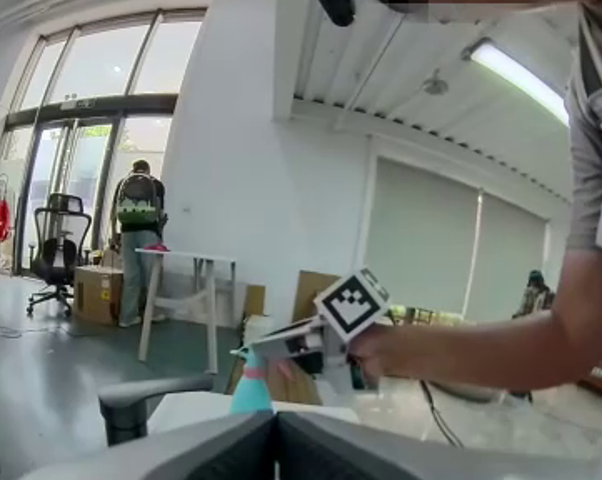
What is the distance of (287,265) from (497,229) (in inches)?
127.50

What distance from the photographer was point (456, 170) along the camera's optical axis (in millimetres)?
3272

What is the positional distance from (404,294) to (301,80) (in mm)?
2722

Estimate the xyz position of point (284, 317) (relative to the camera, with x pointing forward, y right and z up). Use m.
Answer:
(2.730, -0.179, -0.871)

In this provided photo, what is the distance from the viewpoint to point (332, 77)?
2.41m

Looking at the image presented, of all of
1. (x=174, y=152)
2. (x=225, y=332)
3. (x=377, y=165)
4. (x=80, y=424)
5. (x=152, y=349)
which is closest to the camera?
(x=80, y=424)

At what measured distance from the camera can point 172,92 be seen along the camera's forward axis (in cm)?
302.0

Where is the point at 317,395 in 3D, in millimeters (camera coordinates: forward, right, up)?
(1801, 163, -1256)

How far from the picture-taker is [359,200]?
299.2 cm

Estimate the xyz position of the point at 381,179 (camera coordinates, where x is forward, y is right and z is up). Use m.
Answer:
(3.096, 0.981, 0.758)

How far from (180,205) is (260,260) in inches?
43.37

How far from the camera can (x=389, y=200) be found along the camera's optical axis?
3095 millimetres

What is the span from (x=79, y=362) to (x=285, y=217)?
2.33m

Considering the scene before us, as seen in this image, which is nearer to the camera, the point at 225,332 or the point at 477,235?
the point at 225,332

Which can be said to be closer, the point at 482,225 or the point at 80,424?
the point at 80,424

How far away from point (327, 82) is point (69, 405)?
10.788 ft

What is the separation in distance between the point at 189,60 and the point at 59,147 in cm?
226.4

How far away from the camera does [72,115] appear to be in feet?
8.96

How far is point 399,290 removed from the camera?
304.6 centimetres

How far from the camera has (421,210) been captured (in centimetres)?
316.8

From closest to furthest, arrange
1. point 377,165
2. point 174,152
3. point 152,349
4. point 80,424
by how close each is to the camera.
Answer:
point 80,424 < point 152,349 < point 174,152 < point 377,165

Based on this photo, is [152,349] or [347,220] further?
[347,220]

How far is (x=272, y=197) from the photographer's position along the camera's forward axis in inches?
110.77
